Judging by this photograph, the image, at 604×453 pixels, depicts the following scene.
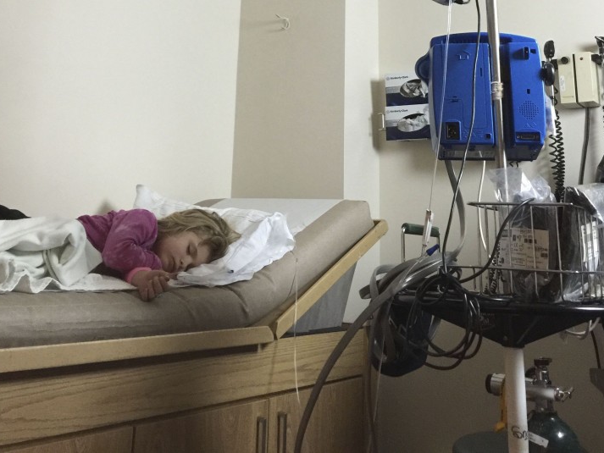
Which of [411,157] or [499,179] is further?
[411,157]

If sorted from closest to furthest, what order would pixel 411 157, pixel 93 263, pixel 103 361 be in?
pixel 103 361 → pixel 93 263 → pixel 411 157

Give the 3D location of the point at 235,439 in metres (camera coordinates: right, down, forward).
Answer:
(-0.13, 0.43, 1.11)

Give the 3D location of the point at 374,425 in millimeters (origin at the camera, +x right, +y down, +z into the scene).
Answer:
(130, 358, 995)

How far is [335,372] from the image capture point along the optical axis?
1453mm

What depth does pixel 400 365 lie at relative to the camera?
1042 millimetres

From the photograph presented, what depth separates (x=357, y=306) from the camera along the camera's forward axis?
1.93 meters

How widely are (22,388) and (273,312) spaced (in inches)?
21.1

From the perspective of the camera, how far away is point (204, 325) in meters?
1.05

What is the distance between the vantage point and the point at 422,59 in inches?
48.6

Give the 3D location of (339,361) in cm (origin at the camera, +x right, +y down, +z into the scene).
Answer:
(10, 36, 147)

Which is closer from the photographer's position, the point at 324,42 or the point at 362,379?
the point at 362,379

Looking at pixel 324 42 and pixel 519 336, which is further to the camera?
pixel 324 42

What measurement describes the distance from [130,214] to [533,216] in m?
0.84

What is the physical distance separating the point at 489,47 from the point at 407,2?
102 centimetres

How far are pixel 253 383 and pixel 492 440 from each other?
58cm

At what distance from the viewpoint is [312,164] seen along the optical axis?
2.00 m

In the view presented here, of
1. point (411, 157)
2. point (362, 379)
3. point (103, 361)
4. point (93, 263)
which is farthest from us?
point (411, 157)

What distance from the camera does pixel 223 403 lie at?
109 centimetres

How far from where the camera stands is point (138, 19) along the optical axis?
1920 millimetres

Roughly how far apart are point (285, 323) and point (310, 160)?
94 cm

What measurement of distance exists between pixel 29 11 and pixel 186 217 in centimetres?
84

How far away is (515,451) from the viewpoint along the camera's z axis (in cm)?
87
